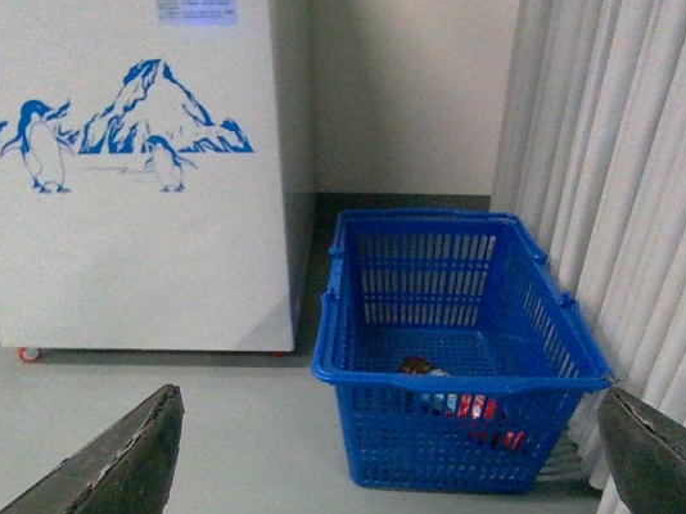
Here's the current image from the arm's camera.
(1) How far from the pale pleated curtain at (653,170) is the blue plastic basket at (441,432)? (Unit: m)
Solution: around 0.392 m
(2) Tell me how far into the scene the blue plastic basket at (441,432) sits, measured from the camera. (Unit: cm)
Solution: around 66.6 cm
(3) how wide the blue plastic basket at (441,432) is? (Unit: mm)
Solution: around 337 mm
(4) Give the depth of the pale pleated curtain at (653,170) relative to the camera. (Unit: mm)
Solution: around 532 mm
